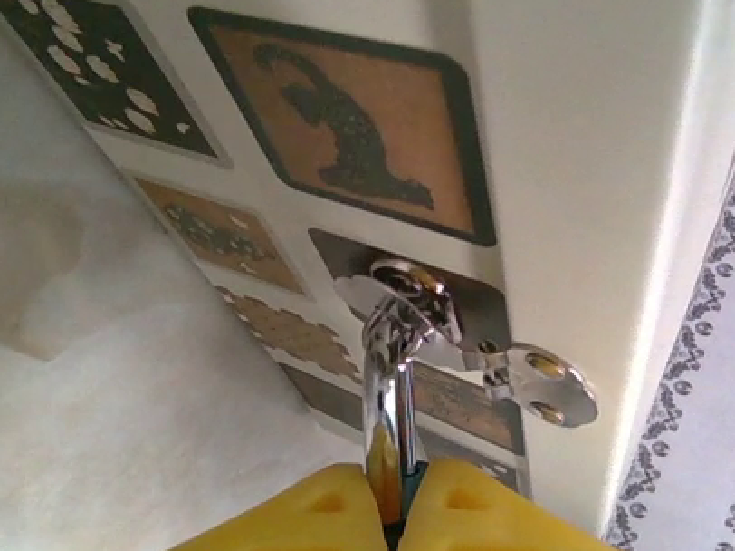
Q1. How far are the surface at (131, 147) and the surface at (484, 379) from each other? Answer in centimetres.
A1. 6.1

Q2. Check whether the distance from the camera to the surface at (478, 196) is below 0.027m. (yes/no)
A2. No

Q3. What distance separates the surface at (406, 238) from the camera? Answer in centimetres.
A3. 8.0

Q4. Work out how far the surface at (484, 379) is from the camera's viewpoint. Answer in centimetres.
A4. 10.3

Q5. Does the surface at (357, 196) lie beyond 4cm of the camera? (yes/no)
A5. Yes

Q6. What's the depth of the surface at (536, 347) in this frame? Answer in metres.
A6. 0.084

